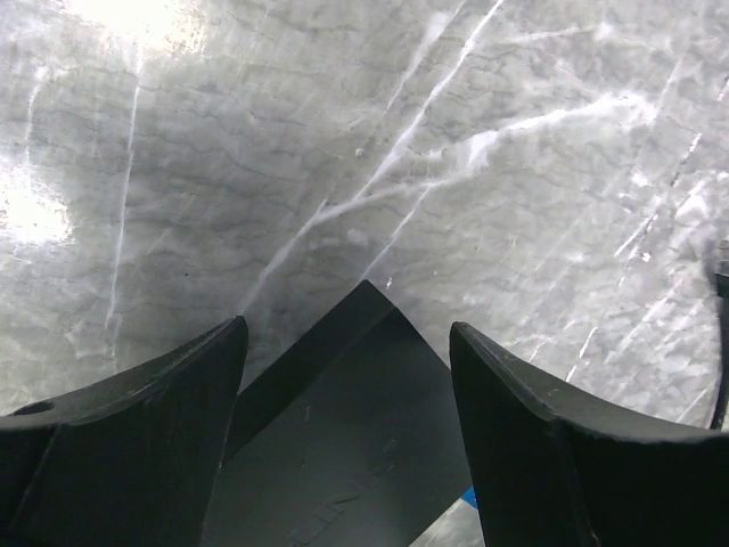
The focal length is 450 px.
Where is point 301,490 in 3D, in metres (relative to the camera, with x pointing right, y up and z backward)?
(-0.022, -0.075, -0.156)

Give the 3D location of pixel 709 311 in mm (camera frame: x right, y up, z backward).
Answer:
(206, -21, -262)

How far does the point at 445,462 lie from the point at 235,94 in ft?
0.510

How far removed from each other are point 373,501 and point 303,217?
0.112 meters

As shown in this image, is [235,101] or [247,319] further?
[247,319]

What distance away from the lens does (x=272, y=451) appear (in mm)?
145

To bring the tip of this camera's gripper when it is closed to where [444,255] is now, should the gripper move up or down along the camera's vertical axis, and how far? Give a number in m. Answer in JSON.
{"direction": "up", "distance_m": 0.026}

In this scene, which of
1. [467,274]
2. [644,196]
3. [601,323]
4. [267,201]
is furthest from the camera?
[601,323]

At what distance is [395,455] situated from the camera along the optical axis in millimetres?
167

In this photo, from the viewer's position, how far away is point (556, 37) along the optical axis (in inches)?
6.32

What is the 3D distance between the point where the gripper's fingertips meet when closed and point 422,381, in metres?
0.035

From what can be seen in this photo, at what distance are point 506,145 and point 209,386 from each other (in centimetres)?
13.3

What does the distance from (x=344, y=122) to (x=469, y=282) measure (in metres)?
0.083

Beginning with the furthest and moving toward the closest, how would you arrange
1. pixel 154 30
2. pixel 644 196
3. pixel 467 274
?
1. pixel 644 196
2. pixel 467 274
3. pixel 154 30

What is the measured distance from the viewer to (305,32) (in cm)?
12.9

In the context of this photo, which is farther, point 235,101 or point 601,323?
point 601,323

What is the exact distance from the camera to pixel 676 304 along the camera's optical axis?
0.247 m

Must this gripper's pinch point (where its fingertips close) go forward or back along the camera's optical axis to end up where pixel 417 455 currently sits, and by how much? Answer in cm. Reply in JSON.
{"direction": "forward", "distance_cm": 2.3}

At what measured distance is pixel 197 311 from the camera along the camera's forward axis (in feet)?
0.477

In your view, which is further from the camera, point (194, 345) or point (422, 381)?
point (422, 381)

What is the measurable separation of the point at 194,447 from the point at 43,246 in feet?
0.231

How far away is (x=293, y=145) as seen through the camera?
0.455 feet

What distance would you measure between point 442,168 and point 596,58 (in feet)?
0.250

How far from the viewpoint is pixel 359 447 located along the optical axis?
0.521 ft

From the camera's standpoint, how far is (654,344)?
0.252 meters

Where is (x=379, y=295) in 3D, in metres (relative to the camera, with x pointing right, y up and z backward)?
(0.006, -0.007, -0.156)

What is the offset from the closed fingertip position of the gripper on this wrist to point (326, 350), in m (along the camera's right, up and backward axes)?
(-0.006, -0.007, 0.000)
